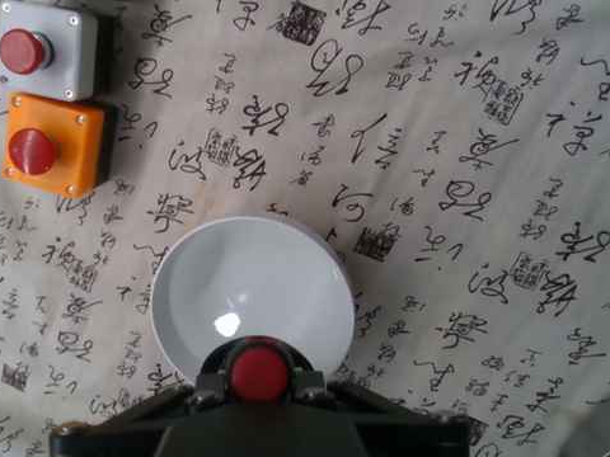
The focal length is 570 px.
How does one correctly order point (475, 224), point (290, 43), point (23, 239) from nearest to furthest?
point (290, 43) < point (475, 224) < point (23, 239)

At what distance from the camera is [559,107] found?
49.9cm

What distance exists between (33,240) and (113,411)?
0.706 ft

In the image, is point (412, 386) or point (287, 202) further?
point (412, 386)

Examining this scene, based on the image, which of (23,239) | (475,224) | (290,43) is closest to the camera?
(290,43)

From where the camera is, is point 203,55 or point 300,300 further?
point 300,300

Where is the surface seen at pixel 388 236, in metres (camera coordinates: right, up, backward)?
(0.078, -0.008, -0.548)

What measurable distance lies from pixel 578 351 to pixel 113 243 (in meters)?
0.466

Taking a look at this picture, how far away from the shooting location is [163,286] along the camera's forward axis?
51.5 centimetres

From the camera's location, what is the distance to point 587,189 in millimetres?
517

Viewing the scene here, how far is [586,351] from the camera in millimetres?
562

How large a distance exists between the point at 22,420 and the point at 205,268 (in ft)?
1.059

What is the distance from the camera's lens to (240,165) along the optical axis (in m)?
0.543

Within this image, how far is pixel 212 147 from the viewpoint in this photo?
1.773ft

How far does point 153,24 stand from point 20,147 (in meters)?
0.159

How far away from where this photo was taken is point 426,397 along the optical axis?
597 mm

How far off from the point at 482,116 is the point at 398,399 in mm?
294

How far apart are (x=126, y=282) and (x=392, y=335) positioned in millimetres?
279

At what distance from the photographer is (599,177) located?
513 millimetres

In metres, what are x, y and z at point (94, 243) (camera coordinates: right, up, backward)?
(-0.218, -0.015, -0.583)

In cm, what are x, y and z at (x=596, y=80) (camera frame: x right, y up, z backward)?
(24.0, 12.2, -49.0)

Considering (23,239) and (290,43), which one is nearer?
(290,43)

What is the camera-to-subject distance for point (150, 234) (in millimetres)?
574
